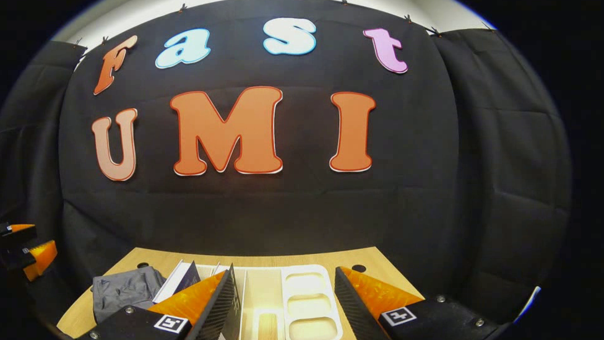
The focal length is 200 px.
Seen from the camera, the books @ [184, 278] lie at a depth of 26 centimetres.
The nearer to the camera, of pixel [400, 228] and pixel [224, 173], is pixel [224, 173].
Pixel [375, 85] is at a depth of 60 centimetres.
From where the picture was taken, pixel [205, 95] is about 51 centimetres away.
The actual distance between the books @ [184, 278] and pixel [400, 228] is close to 81 centimetres.
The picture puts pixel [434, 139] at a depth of 68 centimetres.
